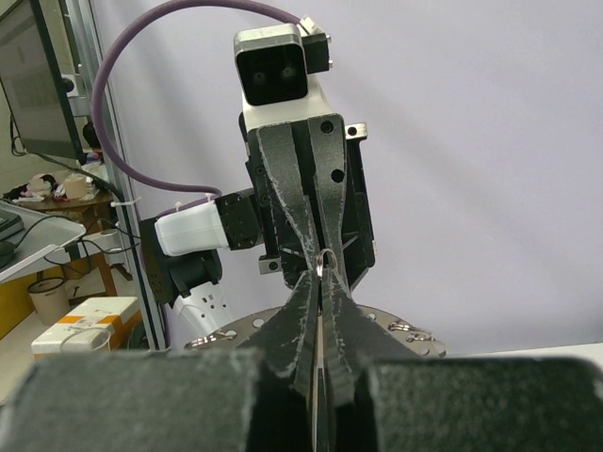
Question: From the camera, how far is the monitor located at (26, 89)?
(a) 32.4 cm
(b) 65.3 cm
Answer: b

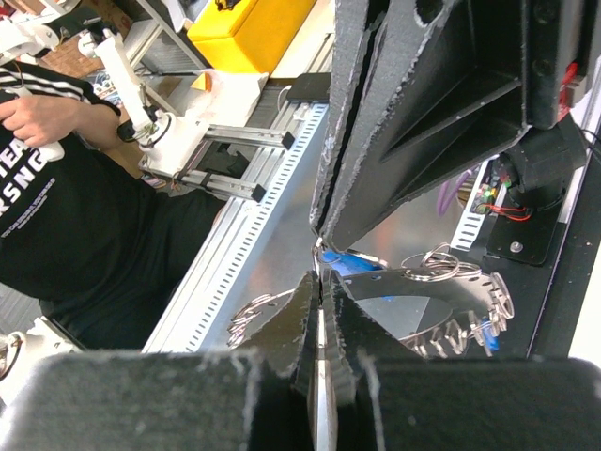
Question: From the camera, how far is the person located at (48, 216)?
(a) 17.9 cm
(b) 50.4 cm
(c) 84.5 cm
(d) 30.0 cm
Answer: c

